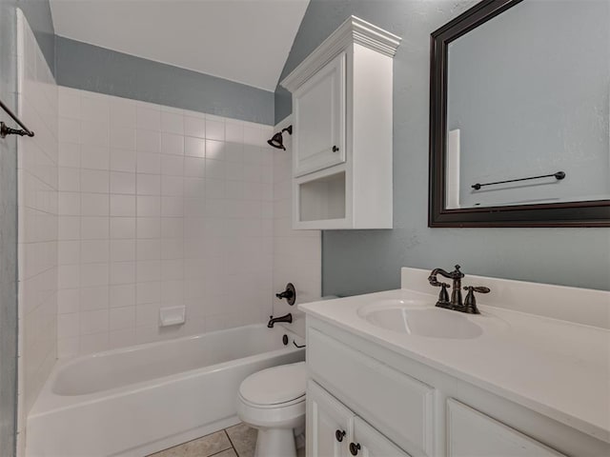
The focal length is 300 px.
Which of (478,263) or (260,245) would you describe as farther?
(260,245)

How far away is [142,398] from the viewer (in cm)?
147

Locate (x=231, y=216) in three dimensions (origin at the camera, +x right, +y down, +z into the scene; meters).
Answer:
(-0.60, -0.10, 2.42)

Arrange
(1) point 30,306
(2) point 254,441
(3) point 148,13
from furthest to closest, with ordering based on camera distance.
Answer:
1. (3) point 148,13
2. (2) point 254,441
3. (1) point 30,306

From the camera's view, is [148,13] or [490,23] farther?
[148,13]

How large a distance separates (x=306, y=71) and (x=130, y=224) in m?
1.53

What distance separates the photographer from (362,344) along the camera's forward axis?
81cm

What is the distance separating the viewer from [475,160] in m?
1.12

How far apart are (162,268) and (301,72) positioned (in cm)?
162

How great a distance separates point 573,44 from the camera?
874 millimetres

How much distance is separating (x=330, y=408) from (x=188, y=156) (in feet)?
6.46

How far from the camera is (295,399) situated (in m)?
1.30

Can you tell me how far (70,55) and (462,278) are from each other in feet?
8.42

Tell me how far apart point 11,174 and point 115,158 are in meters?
0.88

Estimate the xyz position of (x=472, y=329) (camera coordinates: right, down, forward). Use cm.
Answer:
(51, 31, 91)

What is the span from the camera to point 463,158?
1150 millimetres

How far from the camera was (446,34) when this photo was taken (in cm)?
119

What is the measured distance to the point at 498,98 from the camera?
105 cm

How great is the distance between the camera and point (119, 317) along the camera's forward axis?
2014 mm

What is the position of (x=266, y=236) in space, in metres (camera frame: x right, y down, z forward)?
(-0.33, 0.07, 2.56)

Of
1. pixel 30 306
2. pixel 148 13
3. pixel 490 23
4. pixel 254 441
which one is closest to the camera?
pixel 490 23

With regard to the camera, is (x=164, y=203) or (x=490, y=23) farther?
(x=164, y=203)

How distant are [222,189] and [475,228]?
1.84m
